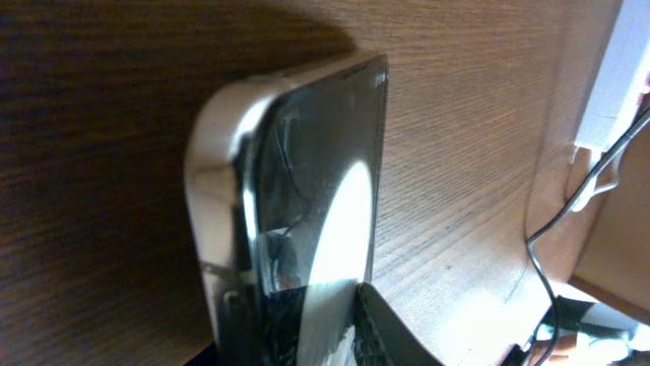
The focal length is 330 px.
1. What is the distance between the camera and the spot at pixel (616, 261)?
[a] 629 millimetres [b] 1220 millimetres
[a] 629 millimetres
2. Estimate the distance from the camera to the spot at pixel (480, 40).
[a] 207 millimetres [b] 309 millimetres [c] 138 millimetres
[c] 138 millimetres
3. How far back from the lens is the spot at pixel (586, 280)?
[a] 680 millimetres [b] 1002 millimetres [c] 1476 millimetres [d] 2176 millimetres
[a] 680 millimetres
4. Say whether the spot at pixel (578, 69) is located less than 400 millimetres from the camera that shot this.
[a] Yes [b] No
[a] Yes
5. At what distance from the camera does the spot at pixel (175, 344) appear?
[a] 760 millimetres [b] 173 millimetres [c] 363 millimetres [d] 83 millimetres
[d] 83 millimetres
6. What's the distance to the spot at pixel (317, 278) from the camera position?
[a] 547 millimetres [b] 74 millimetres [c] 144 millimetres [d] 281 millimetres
[b] 74 millimetres
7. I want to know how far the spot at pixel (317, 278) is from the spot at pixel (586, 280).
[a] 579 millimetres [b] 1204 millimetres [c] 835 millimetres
[c] 835 millimetres
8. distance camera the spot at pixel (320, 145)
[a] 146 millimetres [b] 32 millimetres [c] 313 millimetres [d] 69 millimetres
[d] 69 millimetres
